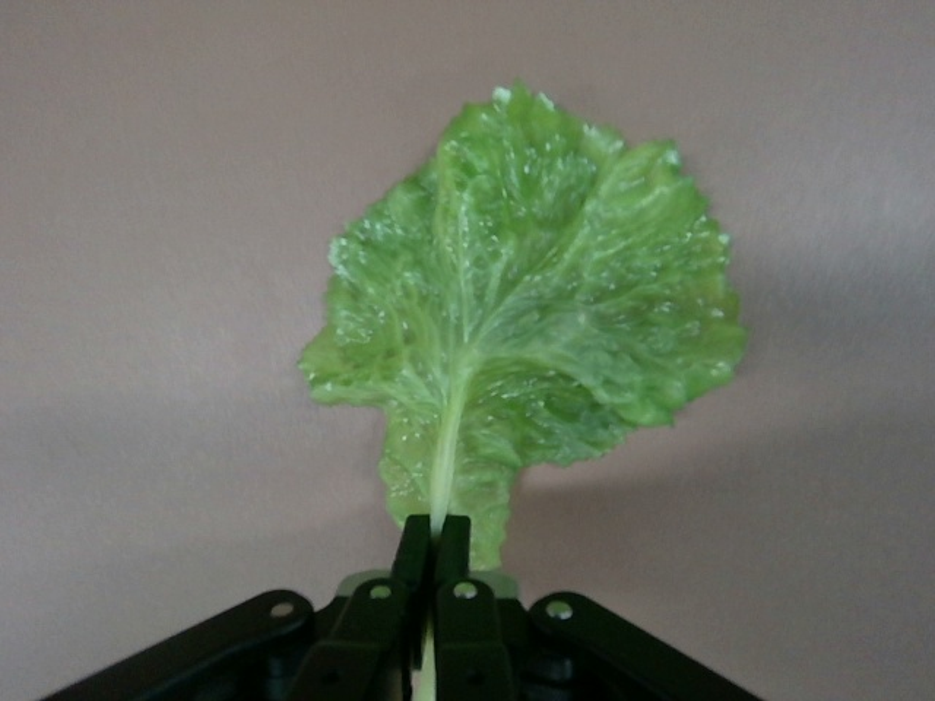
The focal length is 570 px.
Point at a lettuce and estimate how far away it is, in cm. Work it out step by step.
Pixel: (533, 300)
Opposite edges: (385, 412), (682, 175)
Size in pixels = √((682 − 385)² + (412 − 175)²) = 380 px
True size ≈ 11.1 cm
Depth = focal length × true size ÷ size in pixels = 570 × 11.1 ÷ 380 = 16.6 cm
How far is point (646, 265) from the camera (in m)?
0.158
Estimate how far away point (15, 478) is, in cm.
20.7
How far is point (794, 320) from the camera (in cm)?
17.3
